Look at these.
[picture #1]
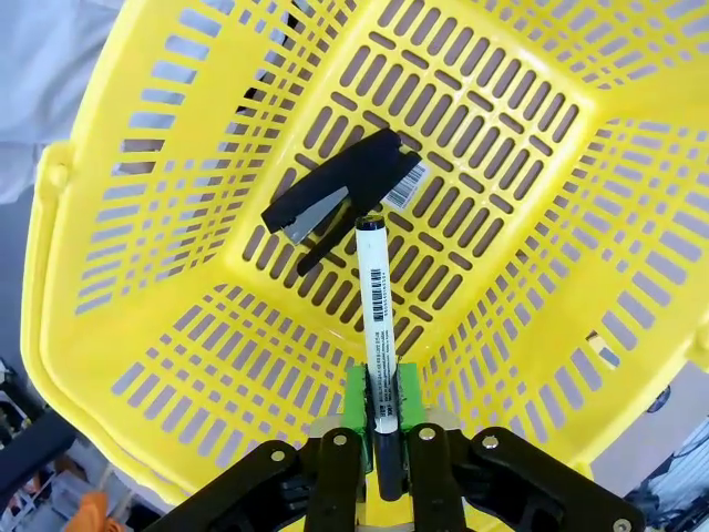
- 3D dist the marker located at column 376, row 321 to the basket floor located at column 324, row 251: 170 millimeters
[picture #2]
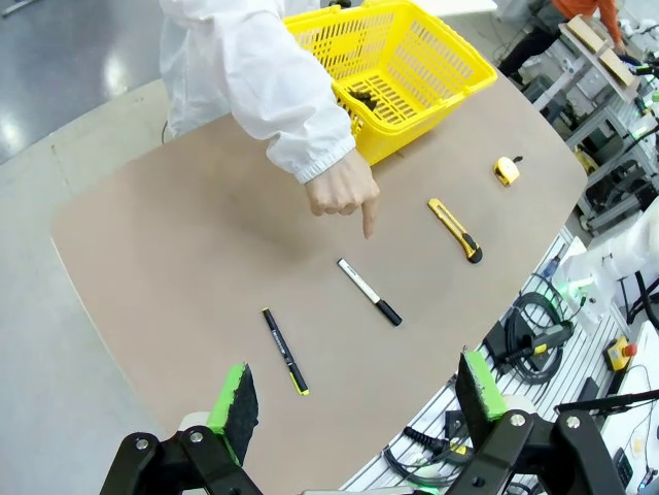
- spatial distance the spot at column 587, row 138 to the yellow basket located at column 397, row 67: 2349 millimeters
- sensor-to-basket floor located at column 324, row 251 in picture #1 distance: 292 millimeters
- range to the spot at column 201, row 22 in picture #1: 134 millimeters
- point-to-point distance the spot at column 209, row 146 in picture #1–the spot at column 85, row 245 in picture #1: 87 millimeters
